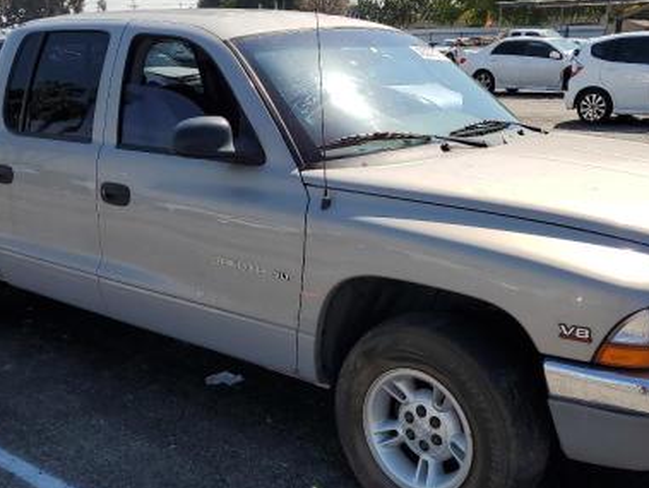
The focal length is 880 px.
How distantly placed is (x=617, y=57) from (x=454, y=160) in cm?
1402

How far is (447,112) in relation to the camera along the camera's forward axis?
13.5 ft

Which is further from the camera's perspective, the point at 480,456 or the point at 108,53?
the point at 108,53

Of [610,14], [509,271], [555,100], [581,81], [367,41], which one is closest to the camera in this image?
[509,271]

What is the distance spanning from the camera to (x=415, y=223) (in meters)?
3.09

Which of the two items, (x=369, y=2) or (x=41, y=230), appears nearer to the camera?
(x=41, y=230)

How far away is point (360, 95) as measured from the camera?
3814 millimetres

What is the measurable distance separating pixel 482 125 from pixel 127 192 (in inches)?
65.8

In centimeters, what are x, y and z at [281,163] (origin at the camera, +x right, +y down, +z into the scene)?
(-17, -31, 349)

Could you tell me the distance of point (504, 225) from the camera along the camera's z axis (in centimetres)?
295

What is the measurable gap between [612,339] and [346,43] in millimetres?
2087

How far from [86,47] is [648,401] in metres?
3.18

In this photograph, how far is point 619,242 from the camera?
278 centimetres

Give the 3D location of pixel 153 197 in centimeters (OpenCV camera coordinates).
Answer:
(-76, -20, 392)

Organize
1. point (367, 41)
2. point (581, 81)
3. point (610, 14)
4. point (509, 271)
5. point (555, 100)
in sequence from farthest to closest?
point (610, 14) → point (555, 100) → point (581, 81) → point (367, 41) → point (509, 271)

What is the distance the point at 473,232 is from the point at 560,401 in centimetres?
63

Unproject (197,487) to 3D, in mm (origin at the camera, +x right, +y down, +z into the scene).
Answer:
(-526, 1008, 3579)

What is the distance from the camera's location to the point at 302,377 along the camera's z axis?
11.7 ft

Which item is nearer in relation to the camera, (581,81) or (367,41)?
(367,41)

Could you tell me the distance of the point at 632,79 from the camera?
16.2 metres

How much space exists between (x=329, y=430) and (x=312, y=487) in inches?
22.3

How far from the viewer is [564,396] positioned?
276cm

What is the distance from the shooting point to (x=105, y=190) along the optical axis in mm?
4140
